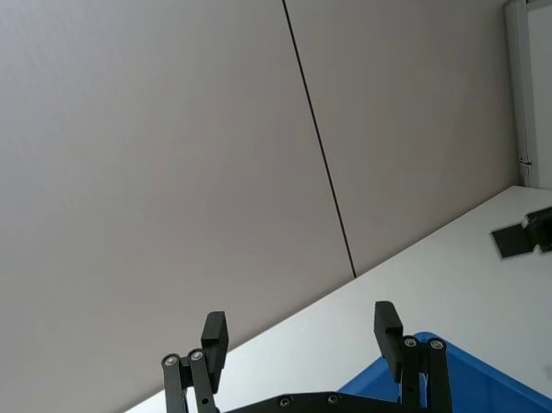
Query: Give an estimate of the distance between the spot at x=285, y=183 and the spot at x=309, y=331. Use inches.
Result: roughly 8.5in
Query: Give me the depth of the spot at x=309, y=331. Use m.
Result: Depth: 0.525m.
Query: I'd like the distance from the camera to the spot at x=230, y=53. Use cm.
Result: I'd estimate 46.9cm.
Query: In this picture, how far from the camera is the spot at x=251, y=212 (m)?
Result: Looks like 0.520m.
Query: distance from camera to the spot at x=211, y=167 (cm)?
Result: Roughly 48.5cm.
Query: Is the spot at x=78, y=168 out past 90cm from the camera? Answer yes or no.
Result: no
